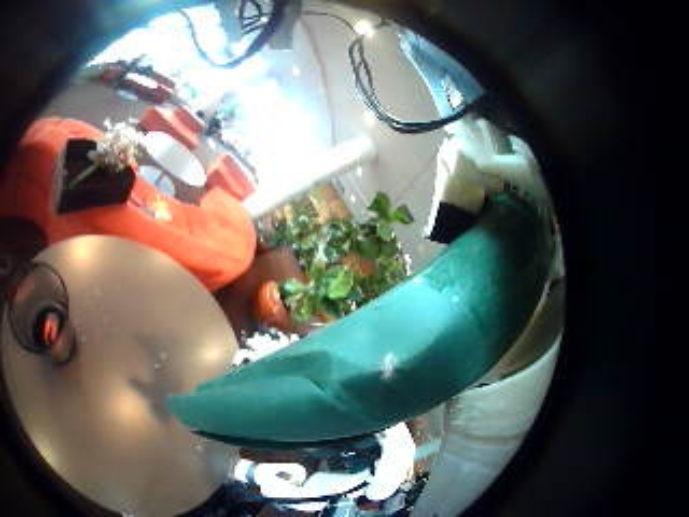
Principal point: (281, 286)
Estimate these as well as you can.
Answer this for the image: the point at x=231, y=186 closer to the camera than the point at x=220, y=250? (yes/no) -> no
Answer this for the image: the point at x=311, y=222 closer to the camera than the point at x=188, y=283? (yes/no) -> no
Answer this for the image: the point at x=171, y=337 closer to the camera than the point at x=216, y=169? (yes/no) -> yes
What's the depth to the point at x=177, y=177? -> 1.24 m
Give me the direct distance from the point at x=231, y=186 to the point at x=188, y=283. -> 2.64 m
